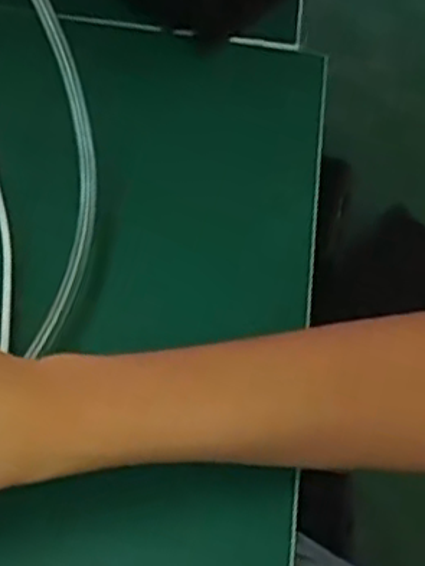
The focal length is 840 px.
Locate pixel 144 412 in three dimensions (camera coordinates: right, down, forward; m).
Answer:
(-0.029, 0.056, 0.367)

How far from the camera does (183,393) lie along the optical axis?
373 mm

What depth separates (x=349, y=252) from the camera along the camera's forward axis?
4.472 ft

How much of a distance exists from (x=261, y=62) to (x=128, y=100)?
0.324 feet

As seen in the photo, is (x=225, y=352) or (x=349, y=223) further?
(x=349, y=223)

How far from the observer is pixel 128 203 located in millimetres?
578

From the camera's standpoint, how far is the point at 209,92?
1.933ft

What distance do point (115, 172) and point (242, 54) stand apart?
0.125m

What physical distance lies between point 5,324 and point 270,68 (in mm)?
279

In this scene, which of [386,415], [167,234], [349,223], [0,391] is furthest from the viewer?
[349,223]

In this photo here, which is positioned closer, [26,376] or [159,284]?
[26,376]

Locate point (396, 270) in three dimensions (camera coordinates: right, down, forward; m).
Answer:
(0.295, -0.022, 1.361)

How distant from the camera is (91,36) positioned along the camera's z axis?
0.597m

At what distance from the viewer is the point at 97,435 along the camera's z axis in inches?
14.16

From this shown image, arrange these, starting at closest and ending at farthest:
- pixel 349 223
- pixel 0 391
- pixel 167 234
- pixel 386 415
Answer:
pixel 0 391, pixel 386 415, pixel 167 234, pixel 349 223

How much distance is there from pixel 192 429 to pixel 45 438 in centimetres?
6.4

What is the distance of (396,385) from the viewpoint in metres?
0.384

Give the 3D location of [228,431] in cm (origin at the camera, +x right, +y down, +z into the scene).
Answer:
(0.7, 6.5, 37.6)

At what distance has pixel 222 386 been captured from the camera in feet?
1.237

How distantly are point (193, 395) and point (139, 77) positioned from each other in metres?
0.294

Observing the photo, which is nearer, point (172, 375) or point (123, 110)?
point (172, 375)

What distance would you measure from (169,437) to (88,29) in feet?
1.140

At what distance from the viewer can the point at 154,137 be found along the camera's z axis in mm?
582
